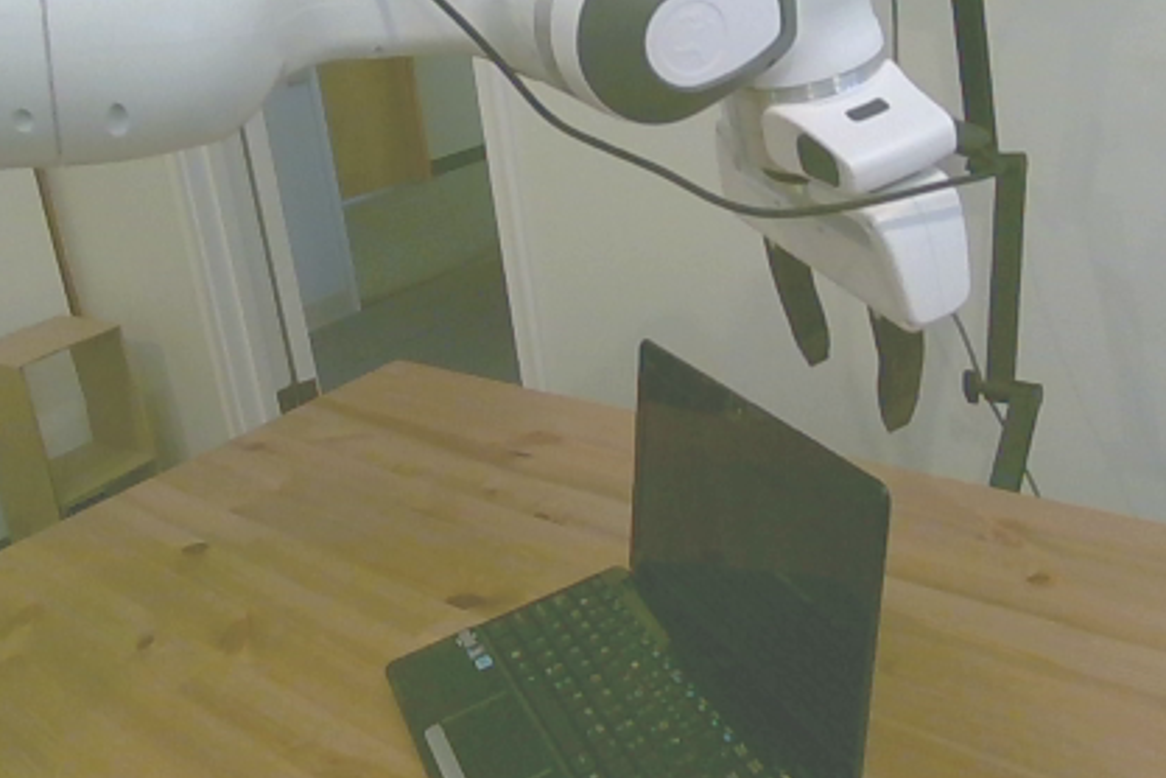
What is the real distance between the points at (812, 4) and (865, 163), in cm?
8.0
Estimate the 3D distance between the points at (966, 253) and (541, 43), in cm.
22.8
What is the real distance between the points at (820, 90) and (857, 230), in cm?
7.6
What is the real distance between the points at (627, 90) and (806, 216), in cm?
16.6
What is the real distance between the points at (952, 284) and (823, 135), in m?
0.10
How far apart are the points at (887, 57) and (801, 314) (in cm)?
19.2
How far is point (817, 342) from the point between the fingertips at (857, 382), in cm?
4.1
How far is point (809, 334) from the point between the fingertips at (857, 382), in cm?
4.4
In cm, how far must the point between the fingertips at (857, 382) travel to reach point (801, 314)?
5.3
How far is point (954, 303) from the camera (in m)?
0.54
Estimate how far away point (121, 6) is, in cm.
38.0
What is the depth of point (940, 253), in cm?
53.0
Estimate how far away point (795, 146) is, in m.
0.55
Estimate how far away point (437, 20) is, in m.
0.56
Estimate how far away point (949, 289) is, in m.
0.54
